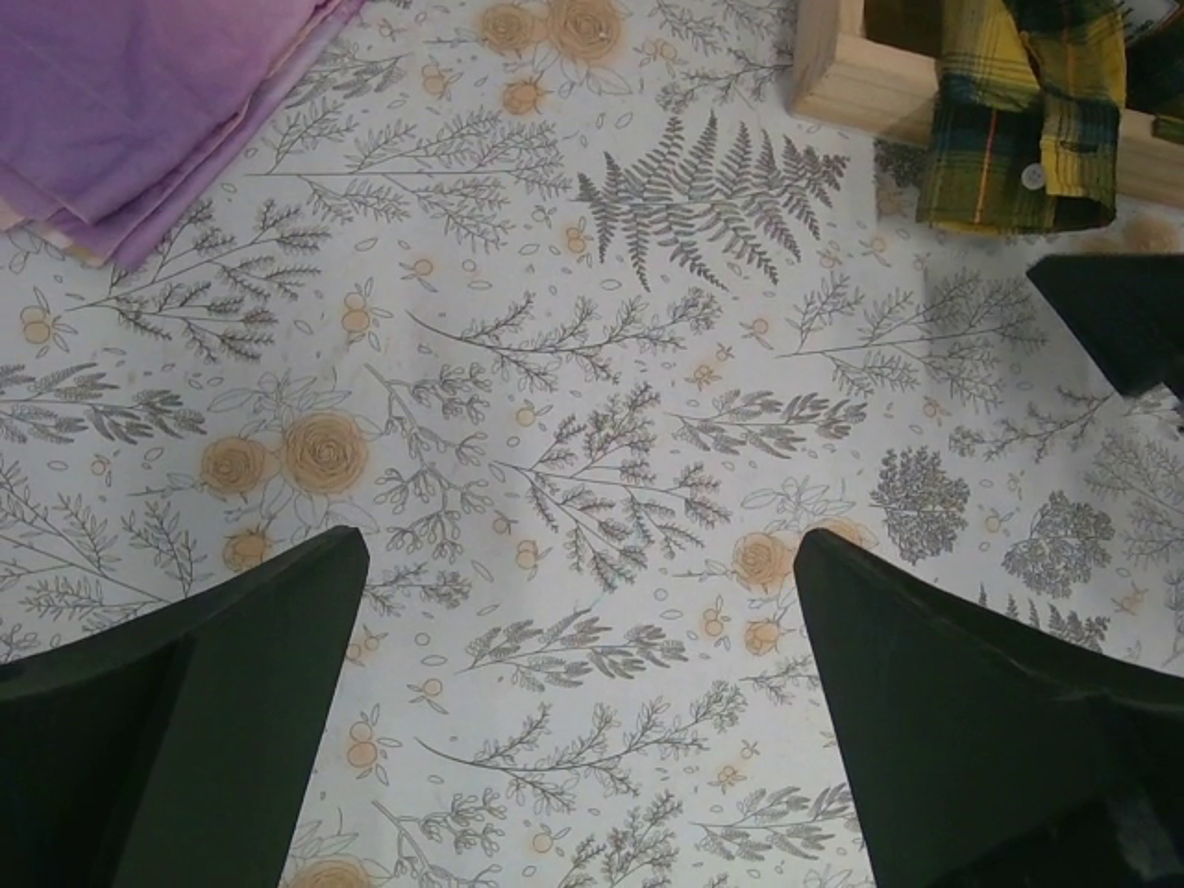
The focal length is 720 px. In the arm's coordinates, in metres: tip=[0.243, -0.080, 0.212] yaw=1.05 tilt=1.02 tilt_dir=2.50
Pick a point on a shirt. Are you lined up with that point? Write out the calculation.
Shirt: pixel (1033, 73)
Going straight down, the gripper lands at: (510, 547)
Gap right in the picture ≈ 0.249 m
Gap up in the picture ≈ 0.231 m
Picture right, in the arm's axes = (cos(yaw), sin(yaw)) = (cos(1.05), sin(1.05)) = (0.498, 0.867)
Picture up, in the arm's axes = (-sin(yaw), cos(yaw)) = (-0.867, 0.498)
Move = gap right × picture right + gap up × picture up = 0.249 × (0.498, 0.867) + 0.231 × (-0.867, 0.498) = (-0.076, 0.331) m
Goal = tip + move = (0.243, -0.080) + (-0.076, 0.331) = (0.167, 0.251) m
Distance to move = √((-0.076)² + 0.331²) = 0.340 m
Lined up (within 0.02 m)? 0.340 ≥ 0.02, so no
